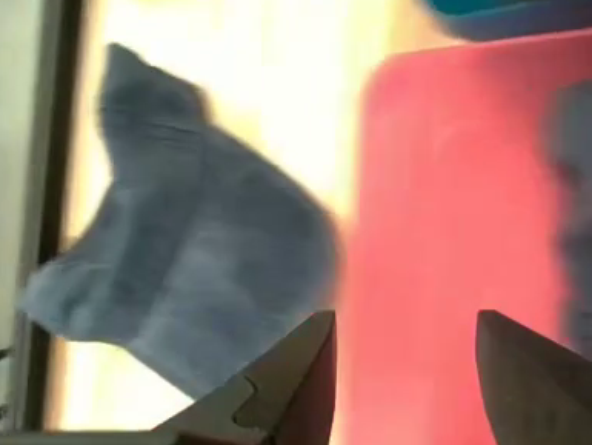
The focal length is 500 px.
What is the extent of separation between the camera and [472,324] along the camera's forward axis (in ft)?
0.72

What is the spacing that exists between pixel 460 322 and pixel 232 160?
0.15m

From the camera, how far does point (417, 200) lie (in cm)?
21.9

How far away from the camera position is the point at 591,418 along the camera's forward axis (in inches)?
2.24

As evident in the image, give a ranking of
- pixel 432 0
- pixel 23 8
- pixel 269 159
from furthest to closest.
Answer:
1. pixel 23 8
2. pixel 269 159
3. pixel 432 0

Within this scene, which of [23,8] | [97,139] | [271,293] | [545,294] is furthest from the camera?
[23,8]

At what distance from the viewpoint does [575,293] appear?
19.3cm

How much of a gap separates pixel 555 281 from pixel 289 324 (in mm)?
120

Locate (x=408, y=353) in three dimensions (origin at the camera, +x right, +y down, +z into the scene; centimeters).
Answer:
(4.8, 5.6, 20.6)

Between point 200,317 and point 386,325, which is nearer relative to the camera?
point 386,325

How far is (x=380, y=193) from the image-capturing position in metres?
0.20

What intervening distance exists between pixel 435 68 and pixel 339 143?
92 millimetres

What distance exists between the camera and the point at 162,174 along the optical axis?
26.7 centimetres

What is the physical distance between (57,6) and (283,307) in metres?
0.31

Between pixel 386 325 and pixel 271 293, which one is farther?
pixel 271 293

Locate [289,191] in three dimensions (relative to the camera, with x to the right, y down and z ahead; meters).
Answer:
(-0.003, -0.016, 0.276)

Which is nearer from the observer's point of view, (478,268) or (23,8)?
(478,268)

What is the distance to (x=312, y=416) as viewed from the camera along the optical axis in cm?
7.8

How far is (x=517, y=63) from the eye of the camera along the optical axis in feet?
0.59

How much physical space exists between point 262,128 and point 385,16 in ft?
0.31

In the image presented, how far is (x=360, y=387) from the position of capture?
179 millimetres

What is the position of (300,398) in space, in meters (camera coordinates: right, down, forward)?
(0.001, 0.025, 0.070)

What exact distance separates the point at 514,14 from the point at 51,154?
336mm
